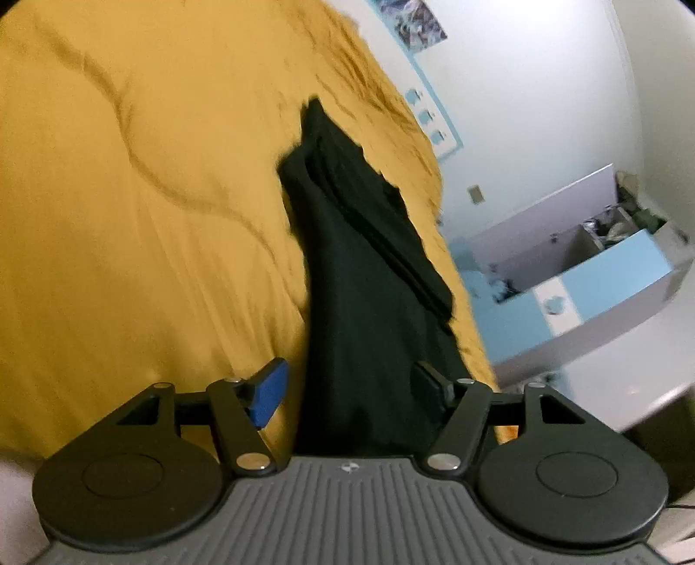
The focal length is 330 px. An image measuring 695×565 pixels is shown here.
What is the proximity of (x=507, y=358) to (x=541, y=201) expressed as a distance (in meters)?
1.079

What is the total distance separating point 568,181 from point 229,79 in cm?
272.7

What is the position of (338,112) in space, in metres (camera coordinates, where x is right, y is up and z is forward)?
(-0.041, 0.543, 0.881)

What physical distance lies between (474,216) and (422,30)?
4.907 feet

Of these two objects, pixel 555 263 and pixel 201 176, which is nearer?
pixel 201 176

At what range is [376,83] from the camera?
1409mm

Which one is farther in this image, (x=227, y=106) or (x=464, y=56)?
(x=464, y=56)

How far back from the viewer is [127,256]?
0.381ft

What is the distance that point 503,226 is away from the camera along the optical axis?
2.031 meters

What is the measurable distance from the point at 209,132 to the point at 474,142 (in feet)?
7.239

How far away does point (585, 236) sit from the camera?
2027 millimetres

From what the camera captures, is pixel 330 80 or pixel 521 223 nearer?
pixel 330 80

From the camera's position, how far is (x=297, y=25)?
3.278 feet

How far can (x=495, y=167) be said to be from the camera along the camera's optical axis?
2118mm

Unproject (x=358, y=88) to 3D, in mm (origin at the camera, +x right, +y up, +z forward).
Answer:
(31, 991, 1368)

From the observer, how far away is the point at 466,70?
5.346 feet

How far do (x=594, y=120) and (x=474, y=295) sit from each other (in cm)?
175.3

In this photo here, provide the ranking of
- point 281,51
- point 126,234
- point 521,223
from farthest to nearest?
point 521,223
point 281,51
point 126,234

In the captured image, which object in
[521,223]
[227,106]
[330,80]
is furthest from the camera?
[521,223]

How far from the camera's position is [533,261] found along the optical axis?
2.275 m

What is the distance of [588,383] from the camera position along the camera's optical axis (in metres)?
1.900

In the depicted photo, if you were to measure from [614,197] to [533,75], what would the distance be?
113.9 centimetres

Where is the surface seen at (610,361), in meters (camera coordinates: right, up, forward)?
(1.983, -0.529, 1.869)
